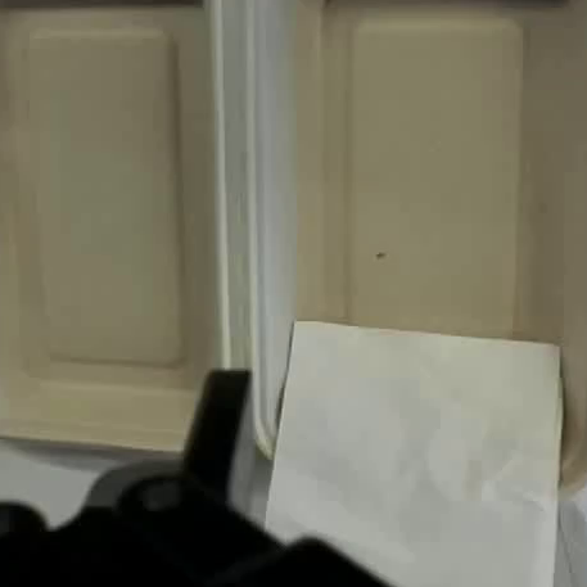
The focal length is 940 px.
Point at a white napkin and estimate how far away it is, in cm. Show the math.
Pixel: (423, 412)
Endpoints: (273, 460), (556, 487)
Apparent span = sqrt((556 - 273)^2 + (487 - 460)^2) = 284 px
Physical span ≈ 12.5 cm
Distance = focal length * physical span / apparent span = 940 * 12.5 / 284 = 41.4 cm
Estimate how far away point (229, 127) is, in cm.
40.4
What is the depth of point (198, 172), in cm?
44.4
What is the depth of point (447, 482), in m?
0.412
